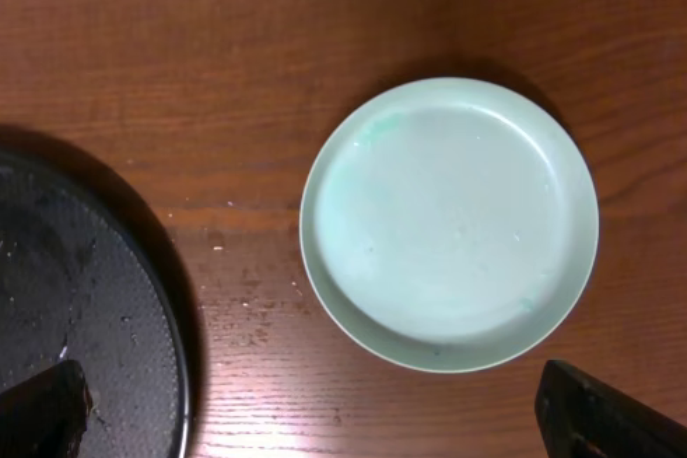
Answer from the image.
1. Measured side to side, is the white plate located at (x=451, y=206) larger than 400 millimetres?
No
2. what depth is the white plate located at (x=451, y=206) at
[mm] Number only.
315
